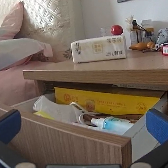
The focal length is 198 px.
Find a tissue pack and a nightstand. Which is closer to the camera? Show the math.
Tissue pack: pixel (98, 50), depth ≈ 49.5 cm
Nightstand: pixel (107, 73), depth ≈ 34.9 cm
Comparison: 34.9 < 49.5
Answer: nightstand
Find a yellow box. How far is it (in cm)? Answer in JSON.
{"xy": [107, 102], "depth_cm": 43.0}
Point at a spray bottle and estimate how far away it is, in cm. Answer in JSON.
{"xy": [111, 123], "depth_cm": 37.5}
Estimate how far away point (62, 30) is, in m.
0.862
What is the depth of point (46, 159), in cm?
21.7
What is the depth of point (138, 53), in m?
0.555
